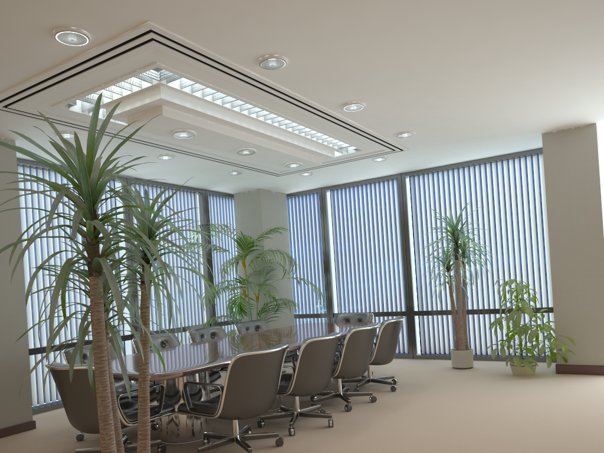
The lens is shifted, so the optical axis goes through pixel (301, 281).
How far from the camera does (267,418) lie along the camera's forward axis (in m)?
4.93

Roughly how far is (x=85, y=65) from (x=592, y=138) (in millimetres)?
5662

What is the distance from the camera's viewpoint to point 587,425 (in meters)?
4.35

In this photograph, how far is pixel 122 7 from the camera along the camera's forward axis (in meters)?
3.08

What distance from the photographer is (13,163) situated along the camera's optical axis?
545 centimetres

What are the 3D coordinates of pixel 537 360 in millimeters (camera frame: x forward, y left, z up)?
(7472, -3385, -1133)

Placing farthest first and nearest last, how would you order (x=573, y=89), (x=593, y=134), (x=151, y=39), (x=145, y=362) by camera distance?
(x=593, y=134) > (x=573, y=89) > (x=151, y=39) > (x=145, y=362)

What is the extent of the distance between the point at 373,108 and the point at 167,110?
6.63ft

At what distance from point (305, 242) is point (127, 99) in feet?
18.1

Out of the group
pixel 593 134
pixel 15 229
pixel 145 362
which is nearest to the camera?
pixel 145 362

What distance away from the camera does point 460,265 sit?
22.8ft

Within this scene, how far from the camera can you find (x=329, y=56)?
12.9ft

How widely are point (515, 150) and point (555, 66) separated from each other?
10.2 feet

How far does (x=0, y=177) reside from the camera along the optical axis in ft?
17.5

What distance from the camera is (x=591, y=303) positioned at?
634 centimetres

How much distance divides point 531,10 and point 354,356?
3.34m

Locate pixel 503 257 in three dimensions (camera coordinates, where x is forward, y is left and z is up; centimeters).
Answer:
(783, -303, 37)

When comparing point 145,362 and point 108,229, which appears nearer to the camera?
point 145,362

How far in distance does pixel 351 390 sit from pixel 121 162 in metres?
4.10

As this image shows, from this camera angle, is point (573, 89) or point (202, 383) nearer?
point (202, 383)

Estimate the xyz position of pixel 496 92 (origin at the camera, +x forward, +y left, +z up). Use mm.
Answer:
(4959, -1853, 1807)

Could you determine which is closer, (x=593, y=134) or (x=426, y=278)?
(x=593, y=134)

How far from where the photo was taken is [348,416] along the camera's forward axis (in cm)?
513
